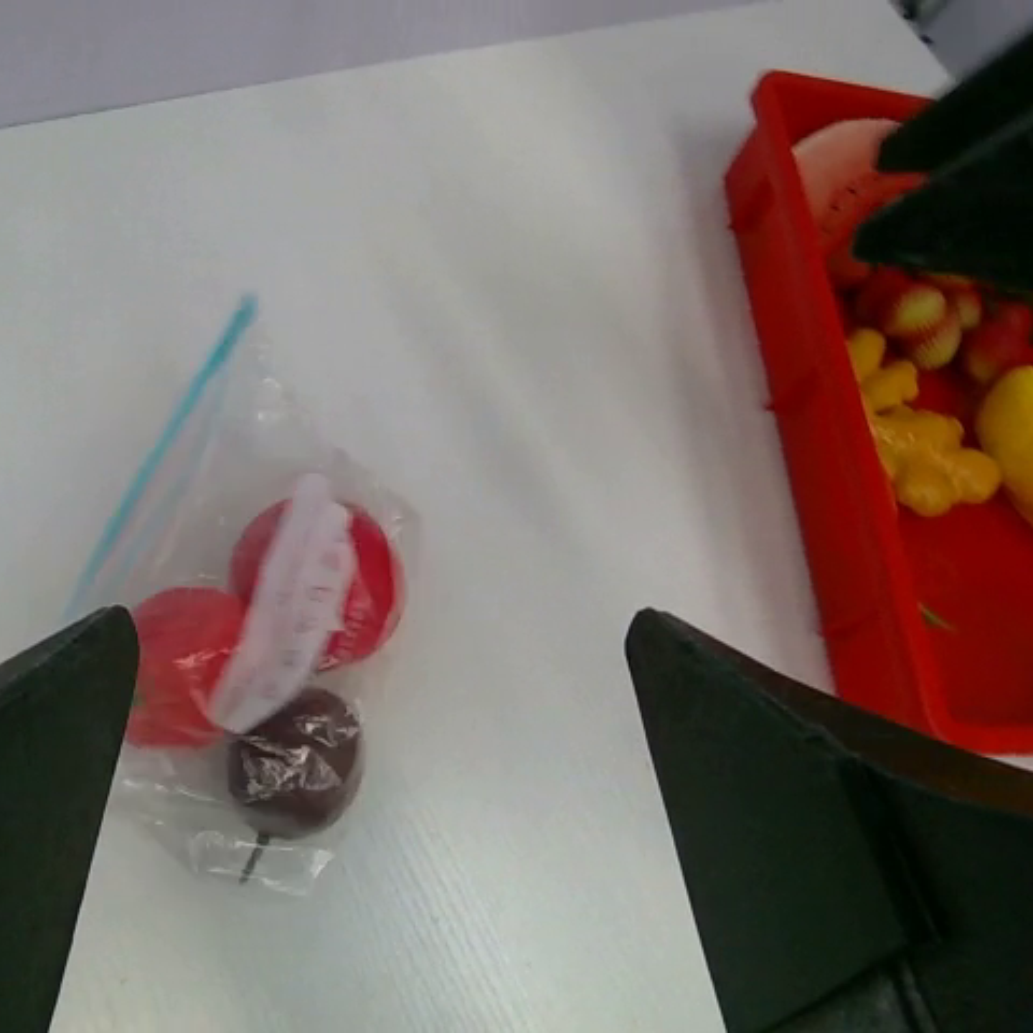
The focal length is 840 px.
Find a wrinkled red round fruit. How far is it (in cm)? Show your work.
Pixel: (188, 625)
Opposite edges: (181, 746), (190, 589)
Span in pixels = √((190 − 181)² + (746 − 589)²) = 157 px
Physical span ≈ 6.2 cm
Depth = focal length × physical span / span in pixels = 840 × 6.2 / 157 = 33.2 cm
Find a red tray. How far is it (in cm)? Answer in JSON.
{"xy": [991, 683], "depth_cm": 48.4}
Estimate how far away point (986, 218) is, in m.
0.232
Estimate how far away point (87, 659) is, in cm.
12.4
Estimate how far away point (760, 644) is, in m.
0.468
